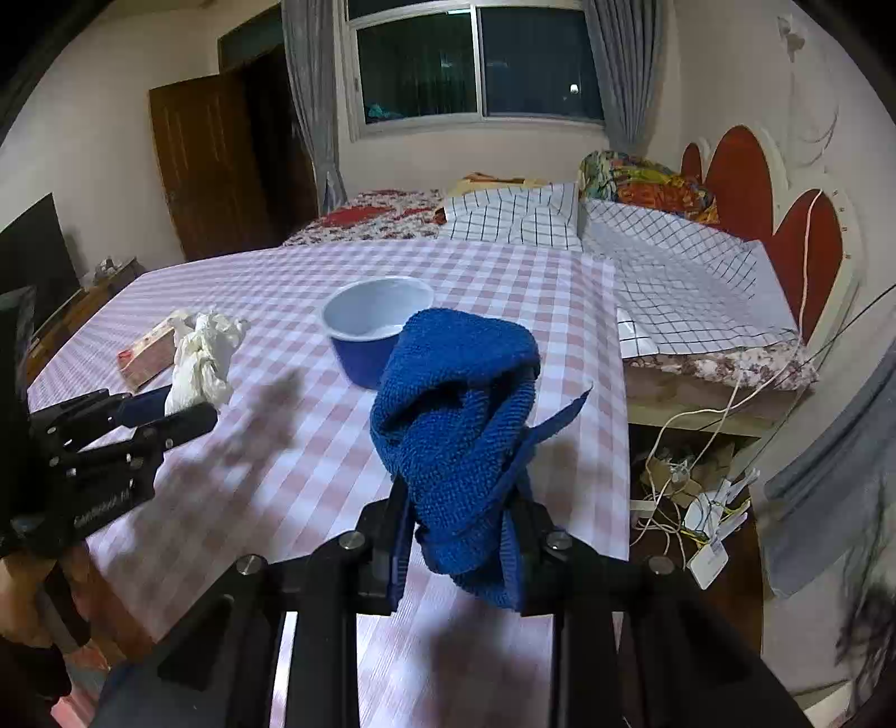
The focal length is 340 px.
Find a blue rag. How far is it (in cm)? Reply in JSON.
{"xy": [455, 397], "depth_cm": 10.7}
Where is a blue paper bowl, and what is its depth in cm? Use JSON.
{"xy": [362, 320], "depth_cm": 26.4}
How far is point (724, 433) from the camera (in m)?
0.733
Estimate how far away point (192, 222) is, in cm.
180.6
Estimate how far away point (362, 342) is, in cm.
20.0
